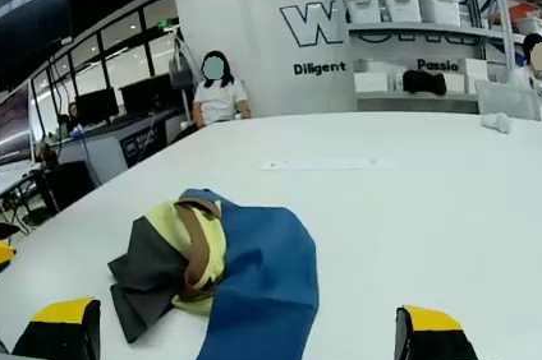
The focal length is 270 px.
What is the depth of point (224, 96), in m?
2.287
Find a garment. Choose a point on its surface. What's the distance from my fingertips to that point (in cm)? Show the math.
Where the fingertips would meet: at (258, 295), depth ≈ 12.8 cm
Garment: at (217, 100), depth ≈ 228.7 cm
Forward = object depth - fingertip depth = 228.7 - 12.8 = 215.9 cm
Right of the fingertips ≈ -16.6 cm
Down from the fingertips ≈ -80.9 cm
Straight-line distance = √(forward² + right² + down²) = √(215.9² + (-16.6)² + (-80.9)²) = 231.2 cm
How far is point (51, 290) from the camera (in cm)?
31.6
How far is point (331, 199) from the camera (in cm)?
42.1
